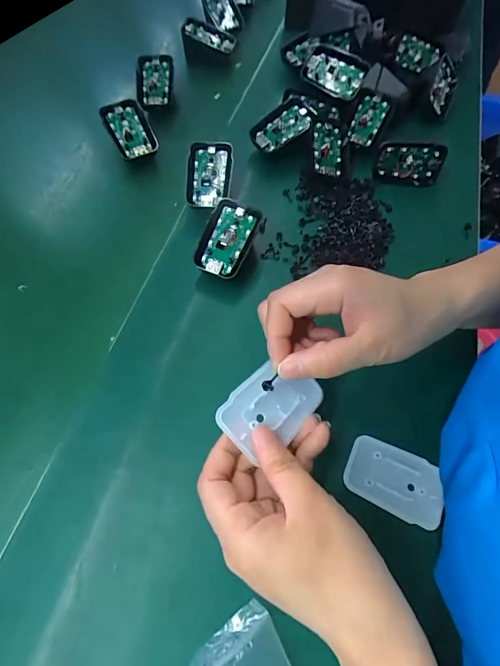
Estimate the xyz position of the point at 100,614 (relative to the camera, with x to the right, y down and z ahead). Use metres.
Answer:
(-0.092, 0.172, 0.232)

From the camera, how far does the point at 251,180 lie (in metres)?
0.404

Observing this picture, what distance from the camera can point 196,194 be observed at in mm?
368

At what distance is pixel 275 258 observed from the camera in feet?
1.198

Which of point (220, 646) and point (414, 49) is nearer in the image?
point (220, 646)

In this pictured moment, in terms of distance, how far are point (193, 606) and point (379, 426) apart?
6.91 inches

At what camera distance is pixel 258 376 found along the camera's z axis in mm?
239

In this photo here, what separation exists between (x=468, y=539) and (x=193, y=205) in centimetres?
33.1

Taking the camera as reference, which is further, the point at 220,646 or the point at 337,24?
the point at 337,24

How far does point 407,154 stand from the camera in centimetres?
39.6

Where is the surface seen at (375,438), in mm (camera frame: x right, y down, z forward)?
(94, 80, 286)

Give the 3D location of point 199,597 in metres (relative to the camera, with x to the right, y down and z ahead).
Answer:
(-0.032, 0.169, 0.242)

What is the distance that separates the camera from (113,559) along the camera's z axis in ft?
0.806

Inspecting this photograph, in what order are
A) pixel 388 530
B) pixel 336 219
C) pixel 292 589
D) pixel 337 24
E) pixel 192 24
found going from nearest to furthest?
1. pixel 292 589
2. pixel 388 530
3. pixel 336 219
4. pixel 337 24
5. pixel 192 24

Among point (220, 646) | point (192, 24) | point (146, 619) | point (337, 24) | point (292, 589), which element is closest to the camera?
point (292, 589)

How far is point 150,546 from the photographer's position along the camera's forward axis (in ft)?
0.825

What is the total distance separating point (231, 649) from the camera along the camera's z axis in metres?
0.207

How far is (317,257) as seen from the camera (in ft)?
1.176

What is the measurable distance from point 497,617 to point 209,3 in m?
0.713

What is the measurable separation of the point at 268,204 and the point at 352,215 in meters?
0.086

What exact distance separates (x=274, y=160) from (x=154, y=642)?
422mm

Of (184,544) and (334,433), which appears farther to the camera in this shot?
(334,433)

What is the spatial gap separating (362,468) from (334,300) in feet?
0.449
